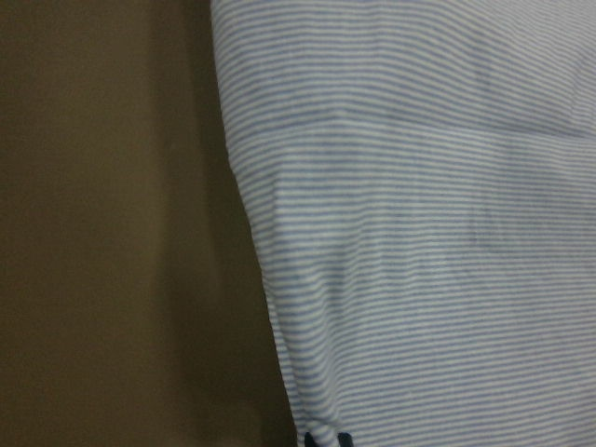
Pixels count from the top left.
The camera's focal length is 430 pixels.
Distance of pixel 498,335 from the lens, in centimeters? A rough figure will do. 20 centimeters
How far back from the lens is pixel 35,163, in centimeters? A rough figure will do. 15 centimeters
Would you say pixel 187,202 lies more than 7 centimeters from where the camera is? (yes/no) Yes
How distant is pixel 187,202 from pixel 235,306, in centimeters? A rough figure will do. 4 centimeters
